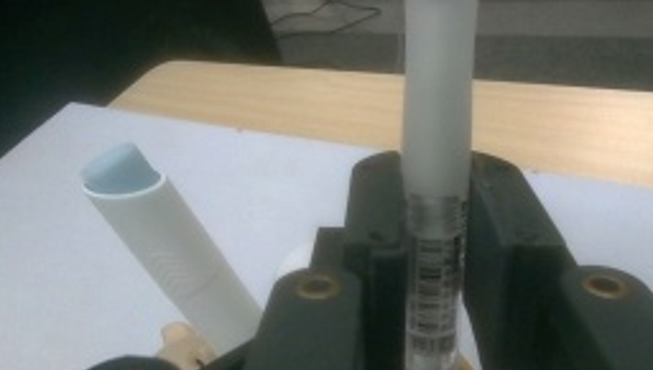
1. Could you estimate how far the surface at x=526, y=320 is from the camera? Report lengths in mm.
76 mm
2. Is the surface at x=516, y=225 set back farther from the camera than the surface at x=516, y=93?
no
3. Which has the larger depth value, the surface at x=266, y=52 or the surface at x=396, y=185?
the surface at x=266, y=52
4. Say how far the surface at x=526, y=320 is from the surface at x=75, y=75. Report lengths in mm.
1121 mm
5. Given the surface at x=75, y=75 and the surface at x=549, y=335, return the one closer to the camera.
the surface at x=549, y=335
